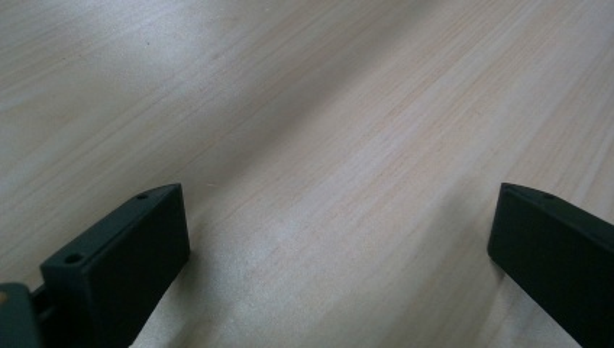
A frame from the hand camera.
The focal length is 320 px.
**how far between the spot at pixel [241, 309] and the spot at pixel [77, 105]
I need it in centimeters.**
13.7 centimeters.

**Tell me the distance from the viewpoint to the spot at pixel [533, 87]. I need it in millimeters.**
166 millimeters.

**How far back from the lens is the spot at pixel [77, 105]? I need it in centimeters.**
16.2 centimeters.

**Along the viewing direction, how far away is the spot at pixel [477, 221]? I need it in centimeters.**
12.8 centimeters.

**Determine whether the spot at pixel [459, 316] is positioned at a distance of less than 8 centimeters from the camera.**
No.

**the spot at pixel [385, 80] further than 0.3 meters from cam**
No.

